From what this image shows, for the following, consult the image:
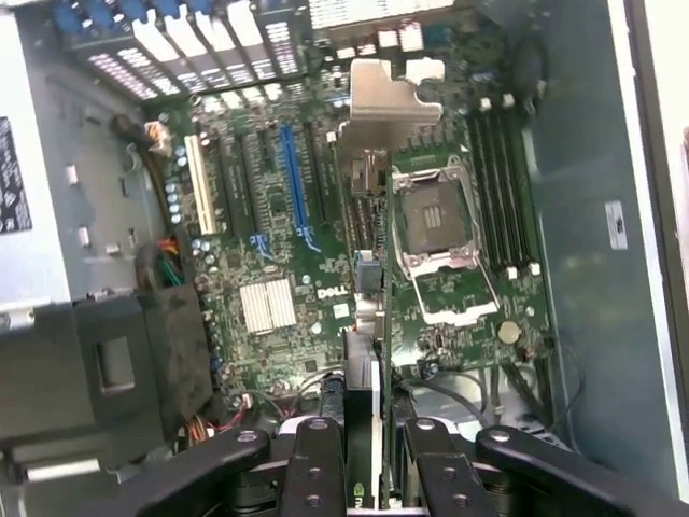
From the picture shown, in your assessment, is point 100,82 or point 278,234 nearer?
point 100,82

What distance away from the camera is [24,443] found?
242 mm

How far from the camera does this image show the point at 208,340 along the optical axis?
383 mm

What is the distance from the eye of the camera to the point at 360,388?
0.444 feet

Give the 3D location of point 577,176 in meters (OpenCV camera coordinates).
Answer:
(0.170, -0.063, 0.306)

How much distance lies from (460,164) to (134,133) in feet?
0.883

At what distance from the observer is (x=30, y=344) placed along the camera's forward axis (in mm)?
235

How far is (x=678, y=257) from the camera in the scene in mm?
232

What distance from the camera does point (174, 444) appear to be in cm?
32.0

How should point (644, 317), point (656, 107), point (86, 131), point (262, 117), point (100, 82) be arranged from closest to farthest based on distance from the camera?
point (656, 107)
point (644, 317)
point (86, 131)
point (100, 82)
point (262, 117)

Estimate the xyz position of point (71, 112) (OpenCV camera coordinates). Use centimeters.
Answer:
(-17.5, -9.7, 27.0)

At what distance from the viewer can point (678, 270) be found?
0.763 ft

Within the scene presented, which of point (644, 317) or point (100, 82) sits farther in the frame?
point (100, 82)

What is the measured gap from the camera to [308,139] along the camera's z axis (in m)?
0.367

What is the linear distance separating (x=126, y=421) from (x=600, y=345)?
0.327m

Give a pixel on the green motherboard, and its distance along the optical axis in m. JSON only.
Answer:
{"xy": [269, 270], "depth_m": 0.379}

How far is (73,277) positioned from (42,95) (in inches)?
4.25

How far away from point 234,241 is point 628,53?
310 mm
